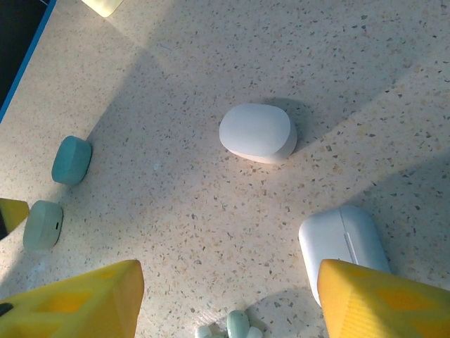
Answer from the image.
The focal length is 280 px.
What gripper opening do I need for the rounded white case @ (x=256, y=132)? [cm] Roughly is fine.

About 4 centimetres

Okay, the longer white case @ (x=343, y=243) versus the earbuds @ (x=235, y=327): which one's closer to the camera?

The longer white case

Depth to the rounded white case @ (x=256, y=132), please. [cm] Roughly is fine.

About 20 centimetres

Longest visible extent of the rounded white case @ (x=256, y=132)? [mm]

About 61 millimetres

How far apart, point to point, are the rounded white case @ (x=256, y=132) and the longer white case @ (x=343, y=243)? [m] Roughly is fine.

About 0.09 metres

